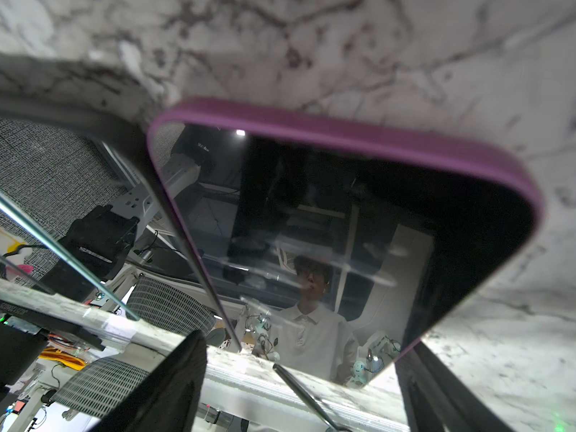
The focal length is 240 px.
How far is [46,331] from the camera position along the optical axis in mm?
346

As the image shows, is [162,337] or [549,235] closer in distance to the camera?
[549,235]

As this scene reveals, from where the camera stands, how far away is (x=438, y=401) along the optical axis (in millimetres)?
66

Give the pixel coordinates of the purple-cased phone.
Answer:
(337, 209)

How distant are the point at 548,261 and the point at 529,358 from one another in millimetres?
53

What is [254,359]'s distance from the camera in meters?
0.19

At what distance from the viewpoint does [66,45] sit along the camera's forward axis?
0.05 metres

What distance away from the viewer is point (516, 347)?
8.0cm

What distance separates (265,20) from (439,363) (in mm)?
93

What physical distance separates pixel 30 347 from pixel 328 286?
0.46 m

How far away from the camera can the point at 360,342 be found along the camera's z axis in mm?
80

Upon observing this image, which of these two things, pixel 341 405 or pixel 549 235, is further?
pixel 341 405

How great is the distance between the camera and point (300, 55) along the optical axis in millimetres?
39

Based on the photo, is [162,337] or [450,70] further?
[162,337]

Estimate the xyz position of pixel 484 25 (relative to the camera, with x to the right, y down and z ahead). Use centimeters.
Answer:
(2.6, -2.3, 3.0)

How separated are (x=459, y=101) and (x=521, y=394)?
0.445 feet

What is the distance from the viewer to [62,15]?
0.151 feet

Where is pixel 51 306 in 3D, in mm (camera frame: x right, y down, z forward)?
(-250, 90, 272)
